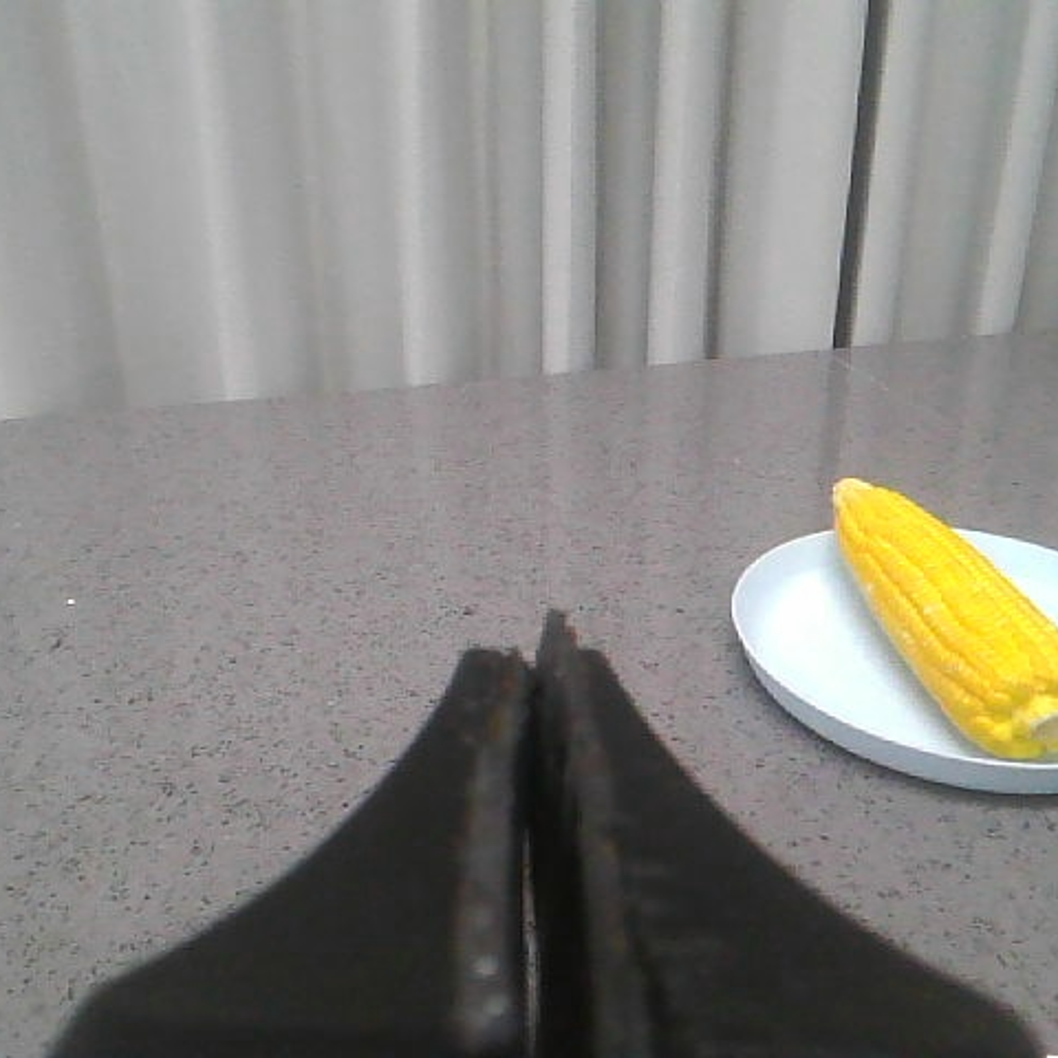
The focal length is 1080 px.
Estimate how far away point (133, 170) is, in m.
0.719
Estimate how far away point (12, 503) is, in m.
0.622
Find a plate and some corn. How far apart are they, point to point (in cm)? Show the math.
Plate: at (816, 649), depth ~ 46.3 cm
Corn: at (1008, 677), depth ~ 38.1 cm
Difference in the image plane ~ 4.6 cm
Depth difference = 46.3 - 38.1 = 8.2 cm
Straight-line distance = sqrt(difference in the image plane**2 + depth difference**2) = sqrt(4.6**2 + 8.2**2) = 9.4 cm
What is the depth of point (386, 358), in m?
0.810
